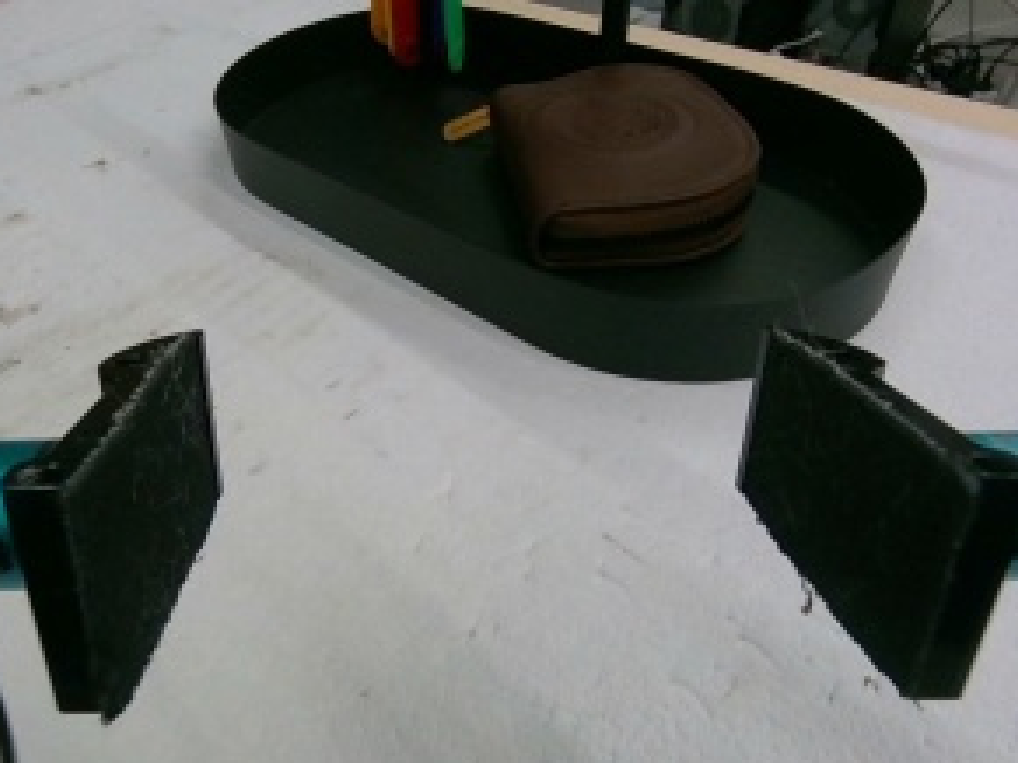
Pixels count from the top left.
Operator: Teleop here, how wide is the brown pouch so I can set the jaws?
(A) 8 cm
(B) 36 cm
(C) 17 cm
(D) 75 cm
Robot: A
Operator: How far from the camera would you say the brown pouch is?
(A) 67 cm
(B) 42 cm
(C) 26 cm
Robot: C
